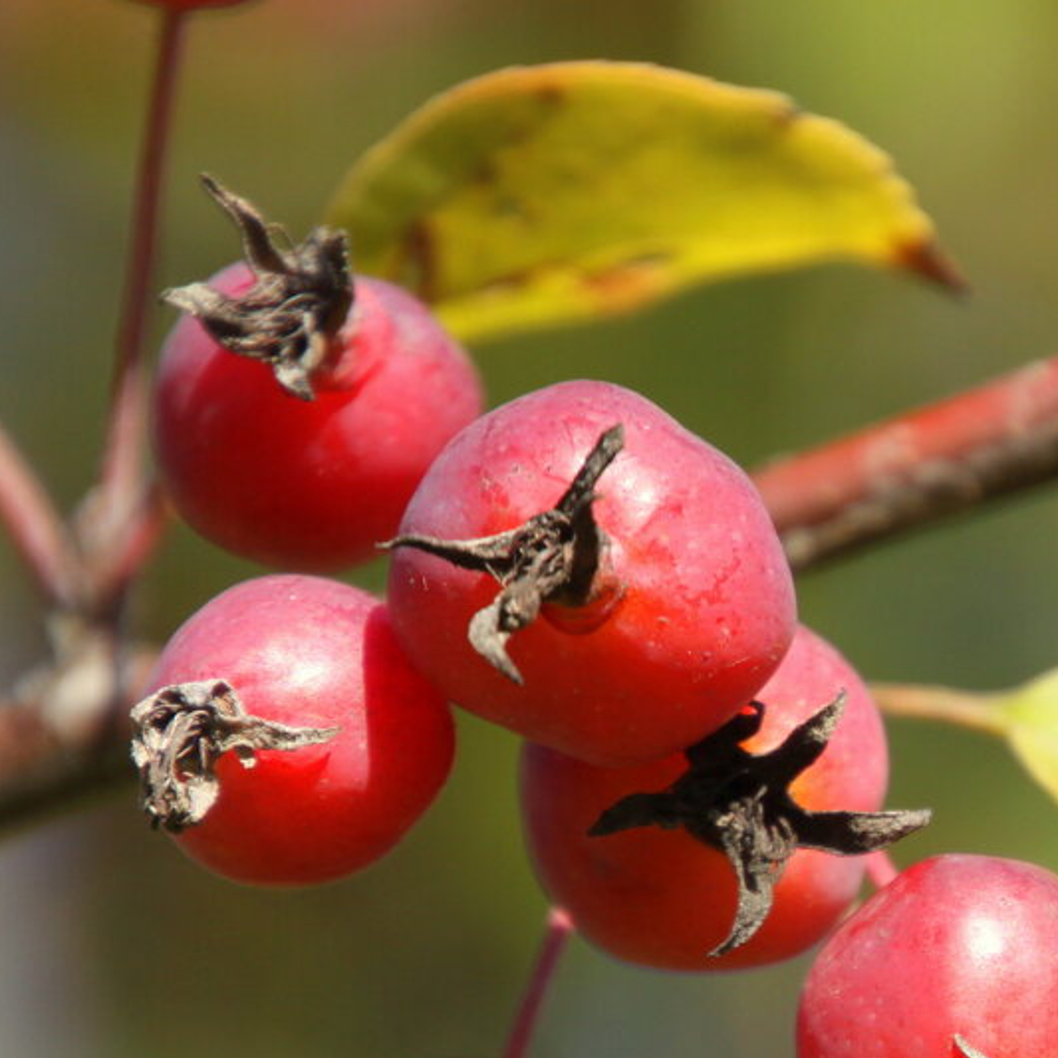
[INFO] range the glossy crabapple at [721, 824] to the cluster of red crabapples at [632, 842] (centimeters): 0.5
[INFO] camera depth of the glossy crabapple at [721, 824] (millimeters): 107
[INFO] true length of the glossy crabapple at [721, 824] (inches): 0.5
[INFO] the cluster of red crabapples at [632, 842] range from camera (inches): 4.4
